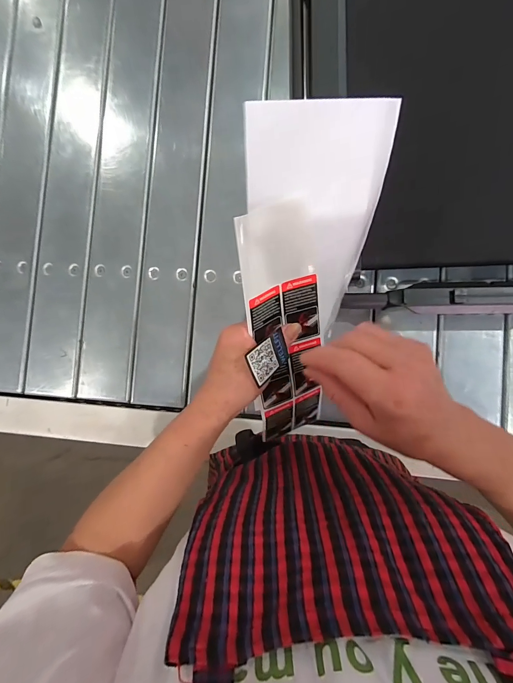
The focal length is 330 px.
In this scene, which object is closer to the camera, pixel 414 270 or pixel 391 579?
pixel 391 579

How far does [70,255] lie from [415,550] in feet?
2.153

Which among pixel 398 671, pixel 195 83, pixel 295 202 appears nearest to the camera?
pixel 398 671

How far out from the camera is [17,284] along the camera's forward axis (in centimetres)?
61.4

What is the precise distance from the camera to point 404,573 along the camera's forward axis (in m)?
0.189

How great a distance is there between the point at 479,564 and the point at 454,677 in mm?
60

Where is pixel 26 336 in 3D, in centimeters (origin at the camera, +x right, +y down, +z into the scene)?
(-42.1, -1.0, 60.1)

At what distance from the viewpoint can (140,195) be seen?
0.586m

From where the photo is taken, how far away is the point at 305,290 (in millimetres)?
300

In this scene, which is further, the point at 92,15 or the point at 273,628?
the point at 92,15

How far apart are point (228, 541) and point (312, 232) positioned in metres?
0.245

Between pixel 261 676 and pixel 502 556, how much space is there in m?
0.151

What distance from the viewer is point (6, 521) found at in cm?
145.3

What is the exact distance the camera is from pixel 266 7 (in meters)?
0.596

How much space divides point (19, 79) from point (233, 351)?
0.821 m

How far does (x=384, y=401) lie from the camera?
19.5cm

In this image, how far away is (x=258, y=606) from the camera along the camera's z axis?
0.181 metres

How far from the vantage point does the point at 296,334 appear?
311 millimetres

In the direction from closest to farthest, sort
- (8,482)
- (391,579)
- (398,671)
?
(398,671) → (391,579) → (8,482)

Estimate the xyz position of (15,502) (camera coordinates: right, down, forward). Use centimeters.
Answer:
(-107.6, 71.9, 146.8)

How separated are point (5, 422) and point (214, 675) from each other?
1.993 feet

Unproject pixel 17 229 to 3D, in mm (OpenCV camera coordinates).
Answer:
(-495, -232, 682)

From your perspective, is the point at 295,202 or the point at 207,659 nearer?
the point at 207,659
